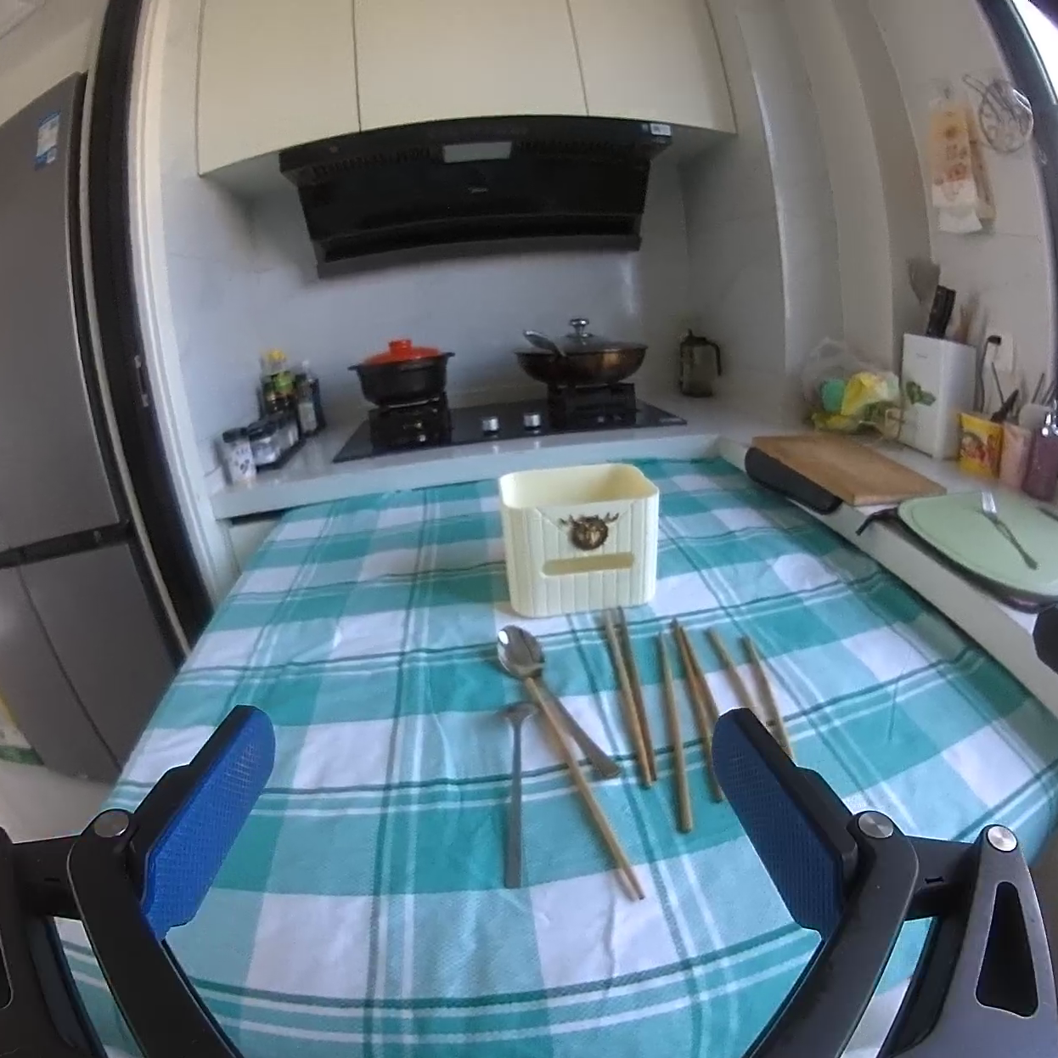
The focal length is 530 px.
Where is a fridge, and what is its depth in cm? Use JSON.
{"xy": [67, 610], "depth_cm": 95.6}
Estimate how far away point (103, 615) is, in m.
0.966
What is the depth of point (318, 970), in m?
0.226
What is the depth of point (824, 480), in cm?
65.4
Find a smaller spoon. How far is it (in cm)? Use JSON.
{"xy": [520, 711], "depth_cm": 42.5}
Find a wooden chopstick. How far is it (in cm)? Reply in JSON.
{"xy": [666, 676], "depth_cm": 44.5}
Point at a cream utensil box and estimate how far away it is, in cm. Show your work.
Position in the image: (581, 531)
Edges: (504, 547), (658, 531)
Apparent span = √((658 − 504)² + (547 − 531)²) = 155 px
Actual span ≈ 16.0 cm
Depth = focal length × actual span ÷ apparent span = 530 × 16.0 ÷ 155 = 54.7 cm
